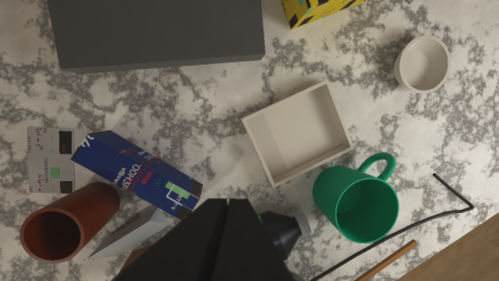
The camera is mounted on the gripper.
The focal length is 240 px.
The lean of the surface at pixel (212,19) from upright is 90°.
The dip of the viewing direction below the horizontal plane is 80°.
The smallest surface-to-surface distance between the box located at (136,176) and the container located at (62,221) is 3 cm.
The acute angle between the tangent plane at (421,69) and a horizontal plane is 0°.
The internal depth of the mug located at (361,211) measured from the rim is 7 cm.
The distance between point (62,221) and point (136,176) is 11 cm.
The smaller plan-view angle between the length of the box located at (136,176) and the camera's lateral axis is 33°.
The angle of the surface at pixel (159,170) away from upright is 0°.
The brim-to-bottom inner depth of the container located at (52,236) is 9 cm.
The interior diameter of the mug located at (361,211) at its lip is 8 cm.
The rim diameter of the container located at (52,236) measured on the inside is 5 cm.
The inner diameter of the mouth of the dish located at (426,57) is 7 cm.
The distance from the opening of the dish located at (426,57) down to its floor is 2 cm.
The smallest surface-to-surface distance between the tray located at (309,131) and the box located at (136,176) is 9 cm.
